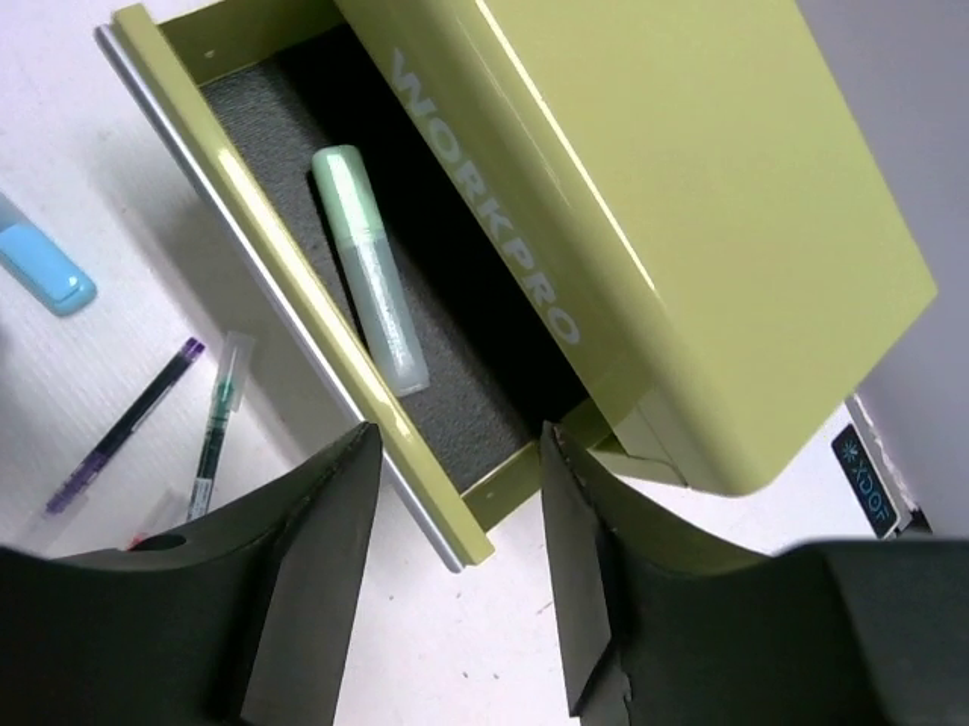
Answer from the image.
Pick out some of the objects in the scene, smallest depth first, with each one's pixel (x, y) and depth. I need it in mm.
- green metal toolbox: [668, 235]; 204 mm
- green glue stick: [364, 250]; 270 mm
- blue highlighter: [28, 253]; 292 mm
- green pen: [232, 374]; 337 mm

